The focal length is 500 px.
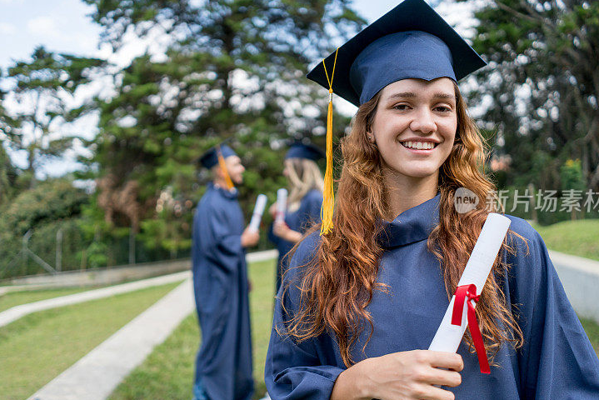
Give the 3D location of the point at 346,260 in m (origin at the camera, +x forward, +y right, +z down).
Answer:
(1.49, 0.14, 0.18)

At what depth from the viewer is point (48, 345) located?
2278mm

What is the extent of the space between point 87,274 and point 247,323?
213 centimetres

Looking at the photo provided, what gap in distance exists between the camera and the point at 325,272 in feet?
4.90

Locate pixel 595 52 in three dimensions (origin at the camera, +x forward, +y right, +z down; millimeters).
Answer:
(1493, 891, -445)

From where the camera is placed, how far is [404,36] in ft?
4.90

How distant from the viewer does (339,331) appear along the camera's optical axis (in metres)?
1.39

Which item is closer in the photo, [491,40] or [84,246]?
[491,40]

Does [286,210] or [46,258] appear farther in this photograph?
[286,210]

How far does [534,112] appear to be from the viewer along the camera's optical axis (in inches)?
68.7

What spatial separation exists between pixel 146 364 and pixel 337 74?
4.31m

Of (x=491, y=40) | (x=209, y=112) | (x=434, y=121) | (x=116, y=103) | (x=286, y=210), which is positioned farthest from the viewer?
(x=209, y=112)

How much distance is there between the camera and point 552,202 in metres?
1.64

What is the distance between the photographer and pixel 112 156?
3.68 metres

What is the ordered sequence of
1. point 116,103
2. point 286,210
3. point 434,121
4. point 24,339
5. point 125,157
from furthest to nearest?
point 286,210, point 125,157, point 116,103, point 24,339, point 434,121

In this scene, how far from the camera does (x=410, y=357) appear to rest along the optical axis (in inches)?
46.2

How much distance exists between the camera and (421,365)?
1.15 meters

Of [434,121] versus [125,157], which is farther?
[125,157]

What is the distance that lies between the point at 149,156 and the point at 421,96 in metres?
6.49

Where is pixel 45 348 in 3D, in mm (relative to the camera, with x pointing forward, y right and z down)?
(2227, -1125, 659)

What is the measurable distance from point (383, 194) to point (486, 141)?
521mm

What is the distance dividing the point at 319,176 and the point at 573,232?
3.24m

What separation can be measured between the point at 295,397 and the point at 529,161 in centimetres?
113
